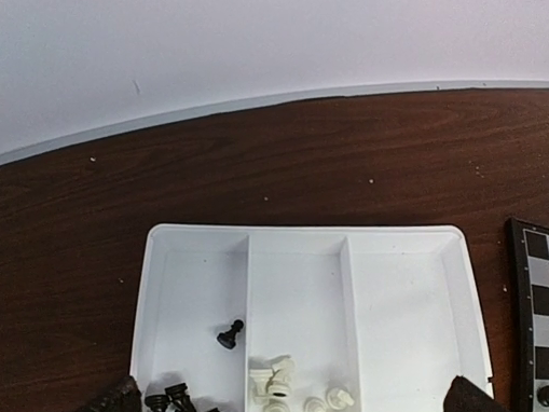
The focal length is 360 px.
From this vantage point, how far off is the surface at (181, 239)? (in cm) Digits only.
30.0
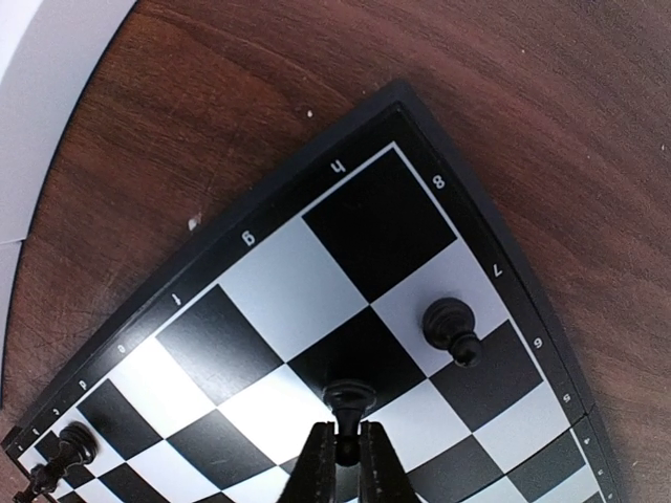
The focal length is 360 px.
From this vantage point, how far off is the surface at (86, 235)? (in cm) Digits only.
11.5
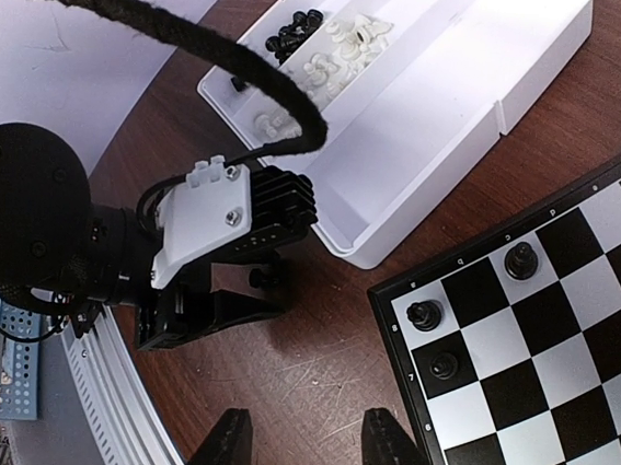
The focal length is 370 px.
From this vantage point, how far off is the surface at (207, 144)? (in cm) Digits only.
38.9
